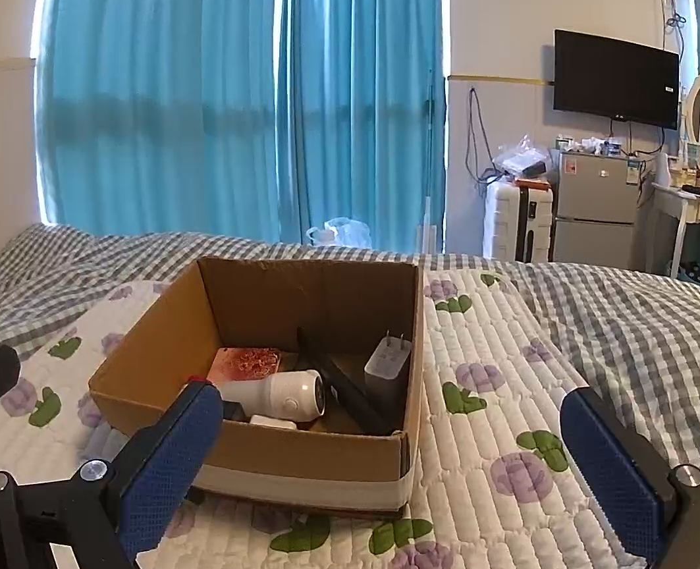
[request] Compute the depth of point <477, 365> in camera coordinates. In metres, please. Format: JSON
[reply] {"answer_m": 0.37}
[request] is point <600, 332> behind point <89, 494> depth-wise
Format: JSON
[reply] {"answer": true}
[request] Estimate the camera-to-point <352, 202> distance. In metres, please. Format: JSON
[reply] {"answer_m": 2.36}
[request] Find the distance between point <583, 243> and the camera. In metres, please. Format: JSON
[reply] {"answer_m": 1.62}
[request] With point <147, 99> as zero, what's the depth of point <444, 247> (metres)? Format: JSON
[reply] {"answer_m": 1.02}
